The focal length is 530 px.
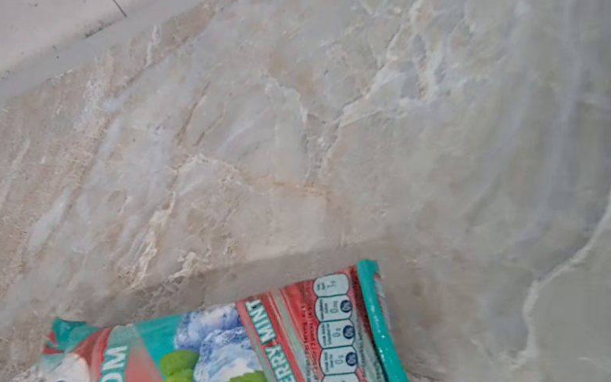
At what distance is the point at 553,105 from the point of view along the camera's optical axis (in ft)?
0.673

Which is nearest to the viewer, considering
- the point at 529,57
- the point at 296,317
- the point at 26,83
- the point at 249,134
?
the point at 296,317

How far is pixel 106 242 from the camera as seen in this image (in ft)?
0.818

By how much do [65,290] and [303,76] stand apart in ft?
0.477

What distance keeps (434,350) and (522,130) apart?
7.9 centimetres

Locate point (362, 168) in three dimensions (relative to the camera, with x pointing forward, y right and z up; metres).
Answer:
(0.220, 0.021, 0.006)

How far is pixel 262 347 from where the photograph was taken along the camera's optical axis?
176 mm

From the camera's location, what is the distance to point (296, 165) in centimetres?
23.1

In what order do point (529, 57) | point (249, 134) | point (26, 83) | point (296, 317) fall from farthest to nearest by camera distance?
point (26, 83) > point (249, 134) > point (529, 57) > point (296, 317)

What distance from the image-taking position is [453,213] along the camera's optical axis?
200 mm

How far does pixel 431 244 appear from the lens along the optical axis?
0.649 feet

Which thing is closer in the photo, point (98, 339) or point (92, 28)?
point (98, 339)

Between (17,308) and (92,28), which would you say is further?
(92,28)

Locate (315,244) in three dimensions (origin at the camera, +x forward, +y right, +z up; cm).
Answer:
(21.2, 0.3, -2.2)

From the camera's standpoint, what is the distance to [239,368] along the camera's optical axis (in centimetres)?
17.3

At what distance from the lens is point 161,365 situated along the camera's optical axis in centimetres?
17.7

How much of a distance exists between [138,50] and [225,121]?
0.075 meters

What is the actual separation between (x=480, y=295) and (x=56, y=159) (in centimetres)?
22.3

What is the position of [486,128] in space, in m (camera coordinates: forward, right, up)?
(0.210, 0.063, 0.018)

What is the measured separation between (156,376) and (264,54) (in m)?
0.147

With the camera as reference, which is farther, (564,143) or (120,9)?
(120,9)

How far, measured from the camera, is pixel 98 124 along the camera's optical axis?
0.927 ft

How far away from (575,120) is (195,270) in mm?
150
